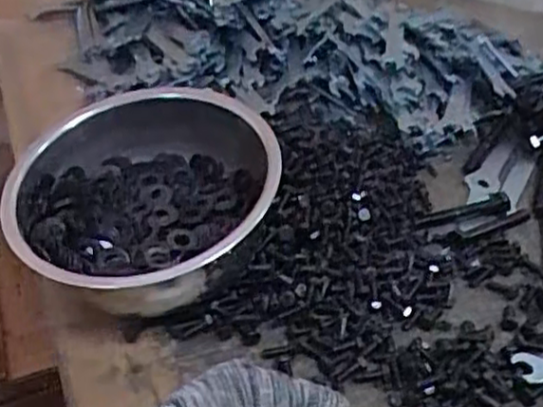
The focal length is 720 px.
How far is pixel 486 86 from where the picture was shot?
0.678m

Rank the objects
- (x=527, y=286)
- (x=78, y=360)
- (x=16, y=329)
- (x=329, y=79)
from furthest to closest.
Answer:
(x=16, y=329) → (x=329, y=79) → (x=527, y=286) → (x=78, y=360)

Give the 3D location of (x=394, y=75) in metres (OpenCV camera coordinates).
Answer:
(0.118, -0.124, 0.695)

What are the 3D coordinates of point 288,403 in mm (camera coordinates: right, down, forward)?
(8, 92, 333)

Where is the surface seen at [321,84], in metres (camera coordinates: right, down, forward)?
(0.047, -0.112, 0.678)

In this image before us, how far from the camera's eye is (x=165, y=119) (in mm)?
510

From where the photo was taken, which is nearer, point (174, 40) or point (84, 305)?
point (84, 305)

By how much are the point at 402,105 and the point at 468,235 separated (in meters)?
0.168

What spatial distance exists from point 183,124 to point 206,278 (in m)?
0.127

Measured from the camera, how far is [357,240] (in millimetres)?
510

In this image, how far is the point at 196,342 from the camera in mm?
445

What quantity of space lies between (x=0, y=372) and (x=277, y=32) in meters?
0.442

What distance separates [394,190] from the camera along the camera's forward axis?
1.855ft

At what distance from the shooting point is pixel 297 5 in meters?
0.761

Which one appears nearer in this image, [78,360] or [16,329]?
[78,360]

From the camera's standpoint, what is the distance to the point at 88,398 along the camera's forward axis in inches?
16.53

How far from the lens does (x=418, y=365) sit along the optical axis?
0.425 m

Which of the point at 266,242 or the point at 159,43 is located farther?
the point at 159,43

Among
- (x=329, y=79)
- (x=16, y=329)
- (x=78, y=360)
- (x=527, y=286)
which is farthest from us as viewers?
(x=16, y=329)

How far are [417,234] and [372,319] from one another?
3.90 inches

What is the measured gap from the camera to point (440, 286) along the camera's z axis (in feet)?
1.593

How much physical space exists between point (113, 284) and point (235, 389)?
10.2 centimetres

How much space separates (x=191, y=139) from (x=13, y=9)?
0.343 meters
